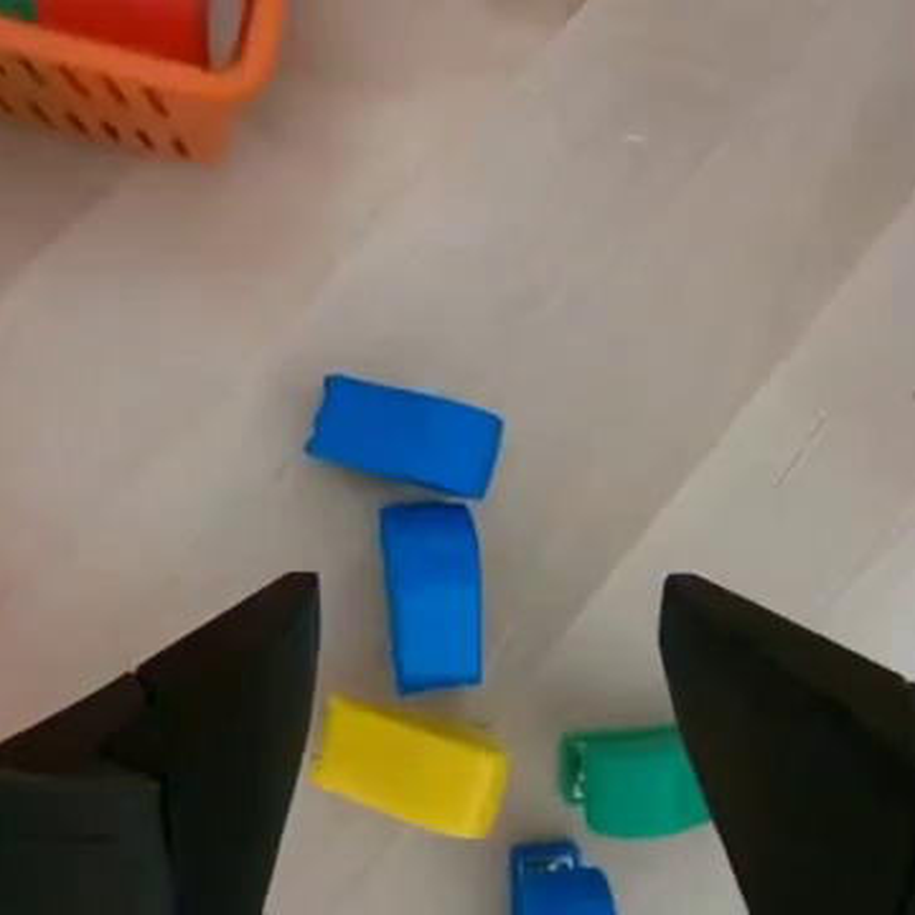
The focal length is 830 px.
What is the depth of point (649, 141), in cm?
20.2
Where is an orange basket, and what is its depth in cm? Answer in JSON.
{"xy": [85, 77], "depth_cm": 13.6}
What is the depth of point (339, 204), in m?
0.189
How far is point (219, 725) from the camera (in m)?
0.068
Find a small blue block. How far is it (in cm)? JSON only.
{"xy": [407, 435], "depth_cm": 16.6}
